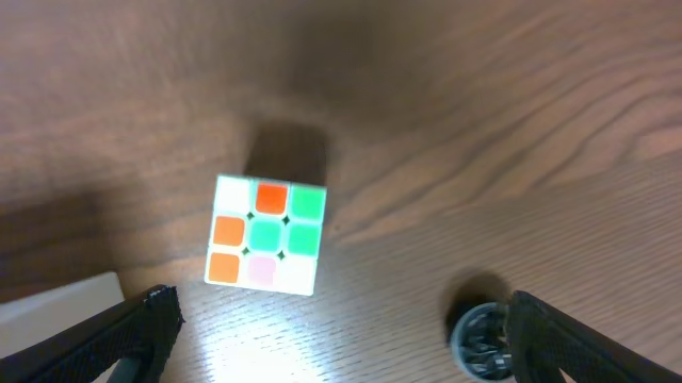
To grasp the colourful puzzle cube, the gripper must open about 5 cm.
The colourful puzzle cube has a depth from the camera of 18 cm.
